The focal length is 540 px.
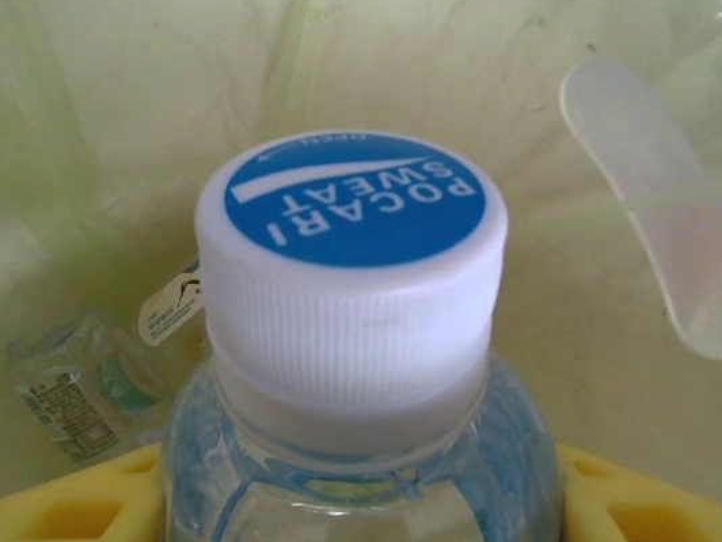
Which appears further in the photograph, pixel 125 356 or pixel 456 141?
pixel 125 356

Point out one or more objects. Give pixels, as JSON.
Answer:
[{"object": "clear blue-tinted plastic bottle", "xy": [352, 260]}]

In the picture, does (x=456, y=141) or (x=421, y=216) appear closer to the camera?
(x=421, y=216)

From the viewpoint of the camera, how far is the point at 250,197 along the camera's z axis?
2.52 inches

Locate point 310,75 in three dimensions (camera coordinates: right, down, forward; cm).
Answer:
(-2.0, -7.5, 20.6)

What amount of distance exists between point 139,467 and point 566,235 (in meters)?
0.150

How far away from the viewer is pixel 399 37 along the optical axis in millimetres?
177

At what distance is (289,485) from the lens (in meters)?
0.063

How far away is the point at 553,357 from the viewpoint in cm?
20.5

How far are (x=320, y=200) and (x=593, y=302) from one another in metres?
0.144

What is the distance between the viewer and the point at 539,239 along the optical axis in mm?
193

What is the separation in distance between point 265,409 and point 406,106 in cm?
16.2

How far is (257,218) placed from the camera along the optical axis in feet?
0.200

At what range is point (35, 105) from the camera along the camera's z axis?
0.603 ft

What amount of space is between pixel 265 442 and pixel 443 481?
22 millimetres

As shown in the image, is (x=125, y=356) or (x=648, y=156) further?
(x=125, y=356)

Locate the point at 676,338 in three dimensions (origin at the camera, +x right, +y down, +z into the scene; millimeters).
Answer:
(90, 19, 151)

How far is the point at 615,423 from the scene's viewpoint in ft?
0.579
